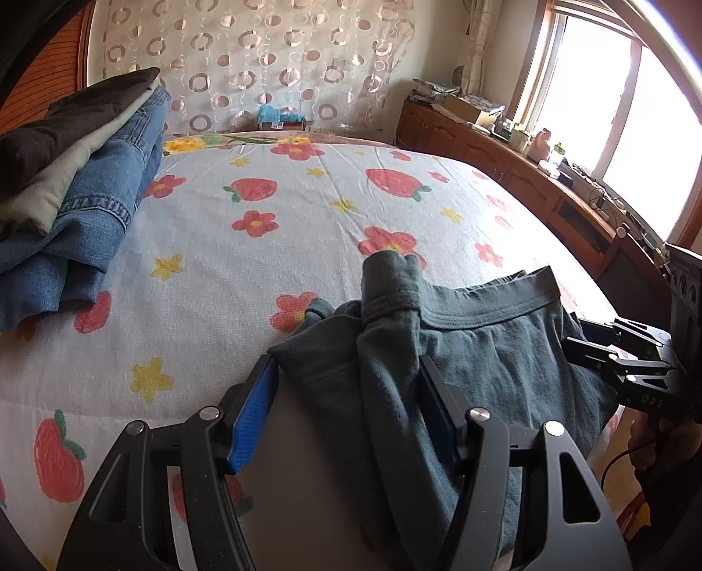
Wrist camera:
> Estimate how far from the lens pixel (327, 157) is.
about 31.5 cm
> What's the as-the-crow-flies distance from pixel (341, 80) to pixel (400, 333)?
about 210.8 cm
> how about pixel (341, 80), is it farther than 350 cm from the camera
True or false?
false
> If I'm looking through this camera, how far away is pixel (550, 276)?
about 18.0 cm
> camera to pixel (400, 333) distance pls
about 10.4 cm
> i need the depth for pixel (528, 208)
about 110.8 cm
